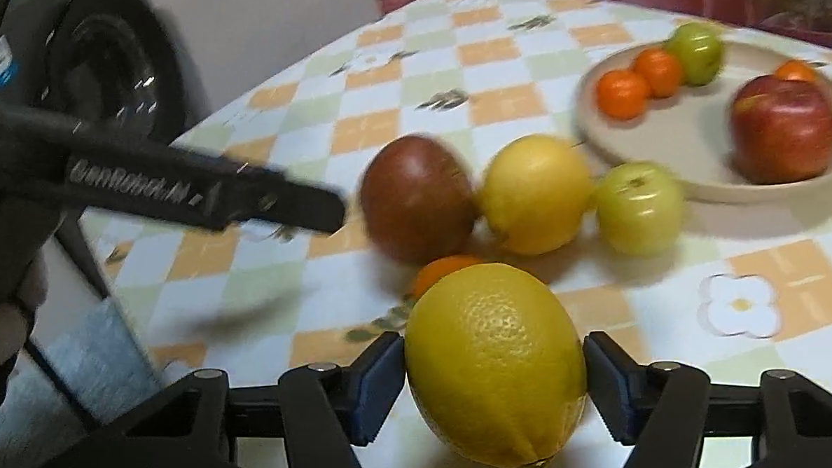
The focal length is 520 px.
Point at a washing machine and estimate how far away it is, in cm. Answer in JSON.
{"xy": [109, 66], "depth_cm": 100.1}
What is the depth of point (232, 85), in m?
1.29
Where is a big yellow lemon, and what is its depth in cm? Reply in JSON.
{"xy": [494, 361], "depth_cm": 11.8}
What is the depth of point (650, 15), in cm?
50.8
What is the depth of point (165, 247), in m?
0.33
